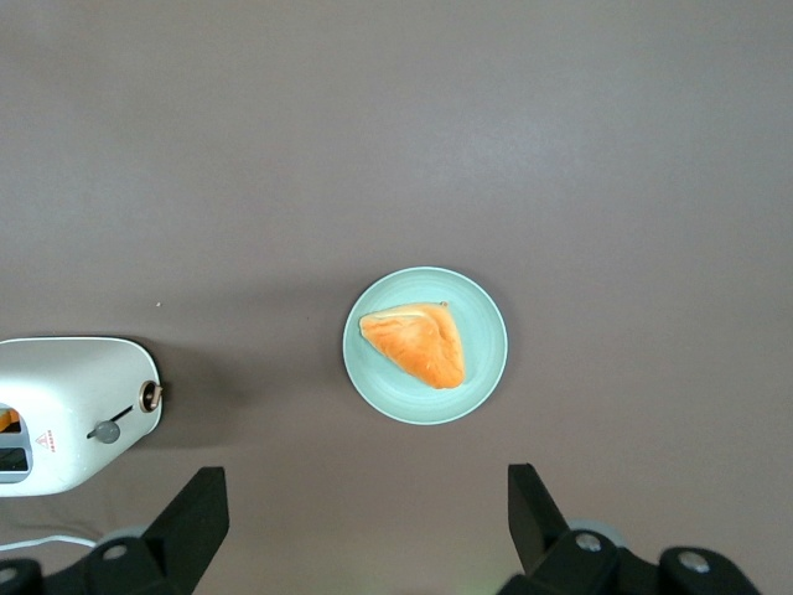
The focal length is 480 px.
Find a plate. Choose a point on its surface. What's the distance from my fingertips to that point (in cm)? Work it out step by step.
Where the fingertips would meet: pixel (372, 462), depth ≈ 15.5 cm
Plate: pixel (389, 389), depth ≈ 60.5 cm
Forward = object depth - fingertip depth = 60.5 - 15.5 = 45.0 cm
Right of the fingertips ≈ -0.6 cm
Down from the fingertips ≈ 6.2 cm
Distance = sqrt(forward^2 + right^2 + down^2) = sqrt(45.0^2 + (-0.6)^2 + 6.2^2) = 45.4 cm
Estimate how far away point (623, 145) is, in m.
0.557
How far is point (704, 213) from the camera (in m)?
0.569
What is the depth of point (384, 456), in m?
0.639
